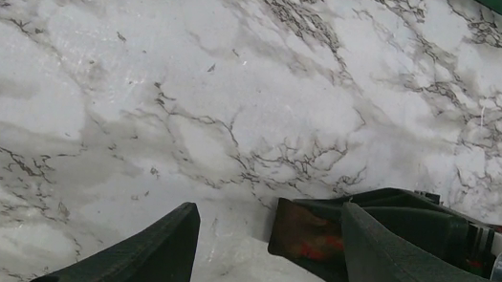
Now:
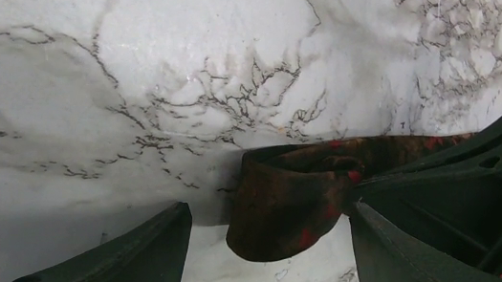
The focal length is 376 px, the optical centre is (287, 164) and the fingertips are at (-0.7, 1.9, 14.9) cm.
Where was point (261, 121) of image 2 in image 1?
[315, 178]
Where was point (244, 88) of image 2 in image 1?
[306, 156]
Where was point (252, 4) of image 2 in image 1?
[318, 111]
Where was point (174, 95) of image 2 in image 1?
[264, 154]
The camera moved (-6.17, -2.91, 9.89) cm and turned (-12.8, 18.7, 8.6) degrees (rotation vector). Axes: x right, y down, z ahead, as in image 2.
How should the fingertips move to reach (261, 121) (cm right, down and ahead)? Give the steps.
In image 1: (315, 178)
Lens distortion: small
With the camera's turn undone = (315, 178) rotated by (12.8, -18.7, -8.6) degrees = (185, 97)
Parallax in x = 185 - 261 = -76 px
Pixels from centre = 185 - 287 = -102 px
Depth = (focal length * move right - pixels from centre * move ahead) / parallax = (376 * (-6.17) - (-102) * 9.89) / (-76) = (-2319.92 - (-1008.78)) / (-76) = -1311.14 / (-76) = 17.3 cm
Right of the camera = (x - centre x) * depth / focal length = (261 - 287) * 17.3 / 376 = -1.2 cm
Down from the camera = (y - centre y) * depth / focal length = (121 - 164) * 17.3 / 376 = -2.0 cm
Offset = (right, down, depth) - fingertips = (-1.2, -2.0, 17.3) - (-0.7, 1.9, 14.9) = (-0.5, -3.9, 2.4) cm
Between the fingers? no
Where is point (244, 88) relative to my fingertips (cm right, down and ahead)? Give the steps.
In image 1: (306, 156)
Lens distortion: small
With the camera's turn undone = (306, 156) rotated by (12.8, -18.7, -8.6) degrees = (171, 74)
Parallax in x = 171 - 244 = -73 px
Pixels from centre = 171 - 287 = -116 px
Depth = (focal length * move right - pixels from centre * move ahead) / parallax = (376 * (-6.17) - (-116) * 9.89) / (-73) = (-2319.92 - (-1147.24)) / (-73) = -1172.68 / (-73) = 16.1 cm
Right of the camera = (x - centre x) * depth / focal length = (244 - 287) * 16.1 / 376 = -1.8 cm
Down from the camera = (y - centre y) * depth / focal length = (88 - 164) * 16.1 / 376 = -3.3 cm
Offset = (right, down, depth) - fingertips = (-1.8, -3.3, 16.1) - (-0.7, 1.9, 14.9) = (-1.1, -5.2, 1.2) cm
Between the fingers? no
